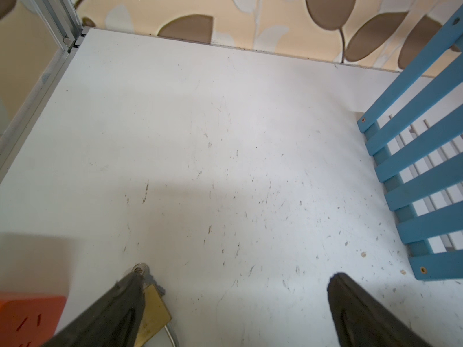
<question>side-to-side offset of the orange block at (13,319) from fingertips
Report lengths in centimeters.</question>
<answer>Left 13.1 centimeters.</answer>
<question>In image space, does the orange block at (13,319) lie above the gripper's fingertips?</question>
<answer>No.</answer>
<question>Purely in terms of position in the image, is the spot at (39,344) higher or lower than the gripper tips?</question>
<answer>Lower.</answer>
